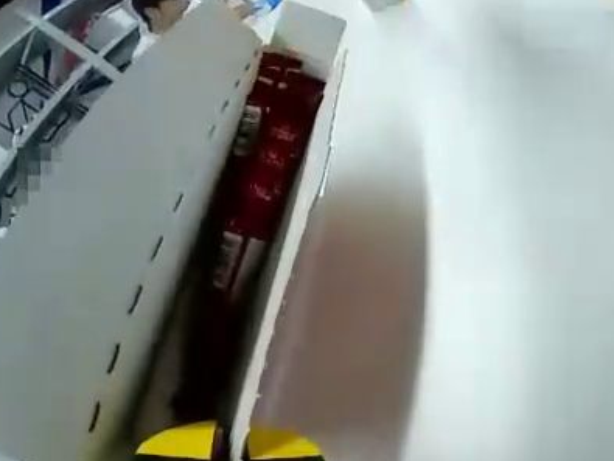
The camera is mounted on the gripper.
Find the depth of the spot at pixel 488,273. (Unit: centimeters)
15 centimeters

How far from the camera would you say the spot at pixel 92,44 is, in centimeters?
199 centimeters

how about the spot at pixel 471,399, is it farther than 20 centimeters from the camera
No

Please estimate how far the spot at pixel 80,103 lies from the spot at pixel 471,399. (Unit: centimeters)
294 centimeters

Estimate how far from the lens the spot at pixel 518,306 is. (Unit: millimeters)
132 millimeters

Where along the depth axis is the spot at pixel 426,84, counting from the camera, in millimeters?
261 millimeters

